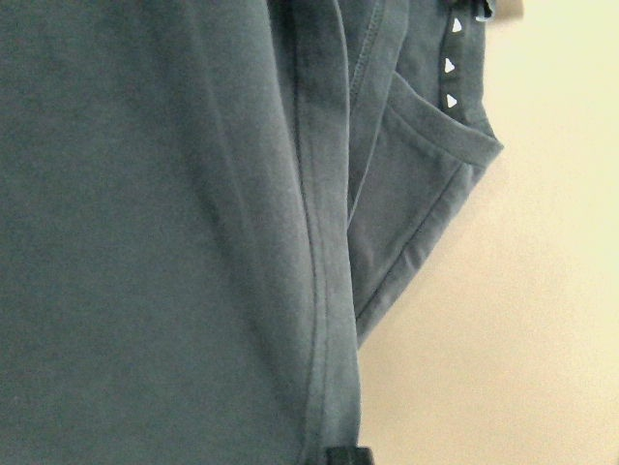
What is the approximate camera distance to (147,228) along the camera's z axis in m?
0.189

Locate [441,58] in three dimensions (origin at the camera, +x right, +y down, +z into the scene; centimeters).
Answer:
(6.7, -8.8, 23.0)

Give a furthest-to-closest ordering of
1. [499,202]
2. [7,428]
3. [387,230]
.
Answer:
[499,202] > [387,230] > [7,428]

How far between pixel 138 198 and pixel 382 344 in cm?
13.7

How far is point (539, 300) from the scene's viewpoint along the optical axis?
0.816ft

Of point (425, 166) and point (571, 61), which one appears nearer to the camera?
point (425, 166)

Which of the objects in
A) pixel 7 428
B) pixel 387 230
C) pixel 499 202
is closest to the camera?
pixel 7 428

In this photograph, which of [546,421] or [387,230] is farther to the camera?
[546,421]

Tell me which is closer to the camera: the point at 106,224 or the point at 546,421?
the point at 106,224

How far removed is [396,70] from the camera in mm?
224

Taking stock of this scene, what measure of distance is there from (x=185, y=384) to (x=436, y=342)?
0.130 metres

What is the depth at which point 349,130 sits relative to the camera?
21.6cm

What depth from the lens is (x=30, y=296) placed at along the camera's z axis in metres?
0.179

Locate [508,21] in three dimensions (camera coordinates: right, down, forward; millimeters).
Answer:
(108, -114, 244)

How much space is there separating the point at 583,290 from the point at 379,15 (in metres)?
0.188

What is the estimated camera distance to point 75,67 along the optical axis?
189 mm

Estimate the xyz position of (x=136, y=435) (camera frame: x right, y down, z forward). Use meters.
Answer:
(-0.068, 0.080, 0.174)

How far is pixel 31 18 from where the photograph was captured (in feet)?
0.600

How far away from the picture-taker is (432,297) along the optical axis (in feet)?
0.770

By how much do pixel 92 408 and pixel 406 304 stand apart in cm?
15.0

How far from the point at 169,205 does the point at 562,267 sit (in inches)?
8.41

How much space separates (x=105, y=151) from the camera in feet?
0.626

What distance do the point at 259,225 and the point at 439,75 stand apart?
0.414ft
